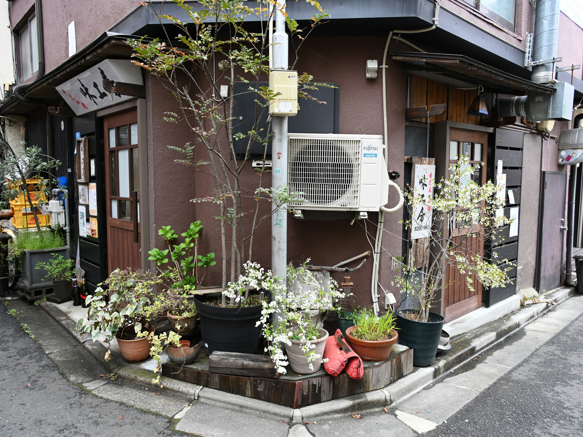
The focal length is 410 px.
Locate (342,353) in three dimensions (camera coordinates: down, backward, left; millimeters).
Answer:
(1291, -3883, -484)

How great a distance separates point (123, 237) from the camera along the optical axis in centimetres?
556

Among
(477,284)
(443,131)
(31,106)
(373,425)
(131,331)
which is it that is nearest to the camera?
(373,425)

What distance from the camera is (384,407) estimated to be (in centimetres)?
391

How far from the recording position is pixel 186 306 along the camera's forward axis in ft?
14.5

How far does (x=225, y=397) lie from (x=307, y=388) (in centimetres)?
76

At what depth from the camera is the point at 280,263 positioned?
403 centimetres

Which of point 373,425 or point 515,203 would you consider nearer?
point 373,425

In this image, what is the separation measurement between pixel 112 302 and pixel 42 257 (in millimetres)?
3151

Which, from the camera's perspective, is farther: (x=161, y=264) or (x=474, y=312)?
(x=474, y=312)

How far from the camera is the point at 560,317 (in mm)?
6936

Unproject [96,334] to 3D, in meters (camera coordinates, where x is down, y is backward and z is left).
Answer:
(1.18, -4.14, 1.98)

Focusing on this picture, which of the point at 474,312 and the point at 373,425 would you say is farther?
the point at 474,312

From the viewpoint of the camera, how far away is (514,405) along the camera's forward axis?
159 inches

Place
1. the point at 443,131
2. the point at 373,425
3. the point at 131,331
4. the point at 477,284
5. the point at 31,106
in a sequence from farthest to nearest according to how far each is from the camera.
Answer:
the point at 31,106
the point at 477,284
the point at 443,131
the point at 131,331
the point at 373,425

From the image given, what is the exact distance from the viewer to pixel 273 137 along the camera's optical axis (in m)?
3.94

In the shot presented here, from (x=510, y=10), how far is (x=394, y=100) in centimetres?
344

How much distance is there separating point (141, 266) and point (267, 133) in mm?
2390

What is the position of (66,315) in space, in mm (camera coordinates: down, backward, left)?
(1395, -5868, 3236)

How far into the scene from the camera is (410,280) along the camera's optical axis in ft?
16.3

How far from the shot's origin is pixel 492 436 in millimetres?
3521

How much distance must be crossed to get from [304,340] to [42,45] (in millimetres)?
7512

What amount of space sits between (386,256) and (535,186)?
14.4 feet
